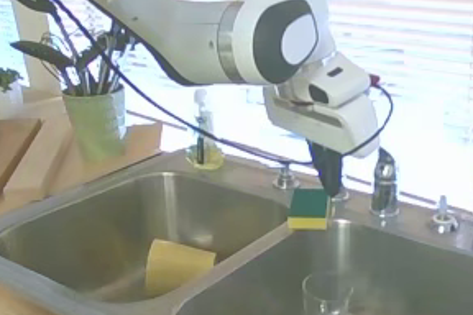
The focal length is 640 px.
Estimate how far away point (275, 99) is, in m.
0.895
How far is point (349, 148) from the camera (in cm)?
80.4
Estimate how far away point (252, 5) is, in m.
0.677
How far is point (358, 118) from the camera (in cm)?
77.5
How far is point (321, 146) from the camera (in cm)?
87.5
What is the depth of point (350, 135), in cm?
77.8
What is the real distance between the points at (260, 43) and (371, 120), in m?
0.187
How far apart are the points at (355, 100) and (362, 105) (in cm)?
1.0
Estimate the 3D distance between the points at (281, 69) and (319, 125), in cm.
15.7
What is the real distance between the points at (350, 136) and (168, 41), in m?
0.237
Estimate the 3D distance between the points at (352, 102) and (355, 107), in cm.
0.7
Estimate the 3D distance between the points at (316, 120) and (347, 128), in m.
0.072
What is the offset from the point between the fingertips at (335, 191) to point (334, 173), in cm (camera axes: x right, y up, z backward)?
-0.4, 2.4, 3.6
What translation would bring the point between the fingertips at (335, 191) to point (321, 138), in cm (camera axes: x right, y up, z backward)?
-2.3, 6.7, 8.7
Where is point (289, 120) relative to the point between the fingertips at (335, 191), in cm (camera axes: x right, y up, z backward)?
-6.5, 9.6, 4.5
